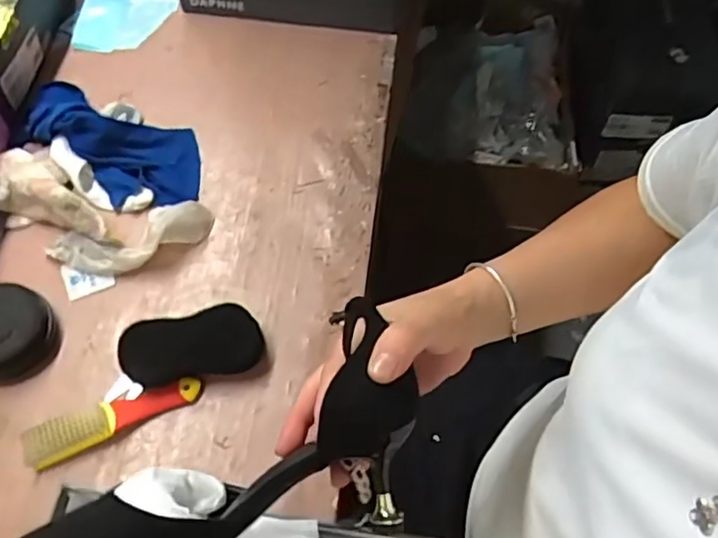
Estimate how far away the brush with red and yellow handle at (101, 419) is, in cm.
58.6
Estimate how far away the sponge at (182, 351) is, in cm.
61.8
